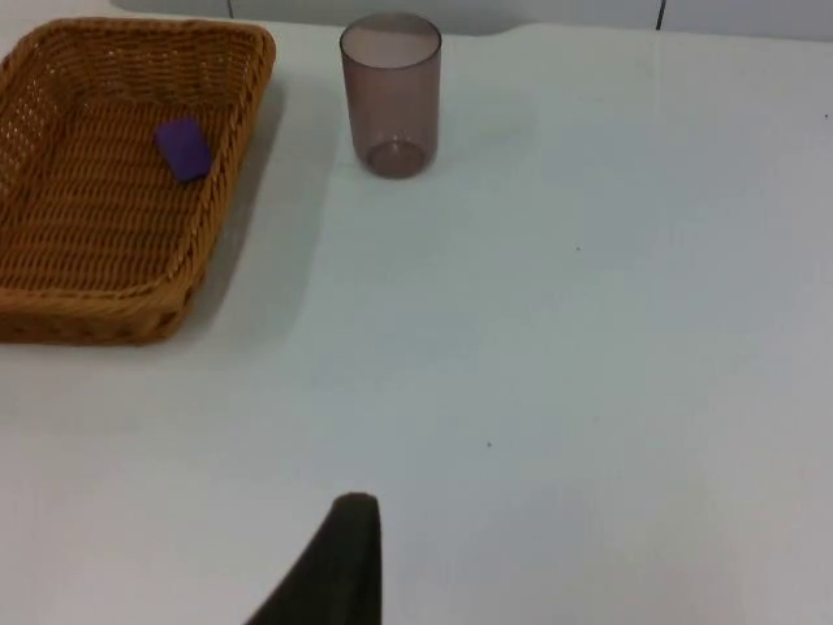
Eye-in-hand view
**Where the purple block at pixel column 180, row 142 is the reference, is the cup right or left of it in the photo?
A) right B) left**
A)

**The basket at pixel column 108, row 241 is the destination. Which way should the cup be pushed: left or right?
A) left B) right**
A)

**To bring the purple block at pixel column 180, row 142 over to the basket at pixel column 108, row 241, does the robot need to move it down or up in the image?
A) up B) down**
B)

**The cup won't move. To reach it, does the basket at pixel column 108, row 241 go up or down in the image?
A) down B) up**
B)

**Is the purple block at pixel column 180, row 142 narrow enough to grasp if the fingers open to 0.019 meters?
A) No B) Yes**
A)

